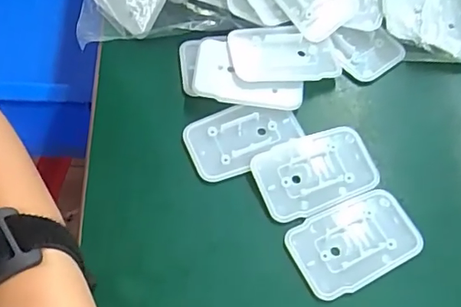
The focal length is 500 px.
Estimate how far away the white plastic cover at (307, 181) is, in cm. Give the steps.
Edges: (260, 195), (367, 149)
Physical size ≈ 6.7 cm
Size in the image = √((367 - 260)² + (195 - 149)²) = 116 px
Depth = focal length × physical size / size in the image = 500 × 6.7 / 116 = 28.9 cm
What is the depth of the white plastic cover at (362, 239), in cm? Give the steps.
Edges: (300, 274), (406, 212)
Physical size ≈ 6.7 cm
Size in the image = √((406 - 300)² + (274 - 212)²) = 123 px
Depth = focal length × physical size / size in the image = 500 × 6.7 / 123 = 27.2 cm
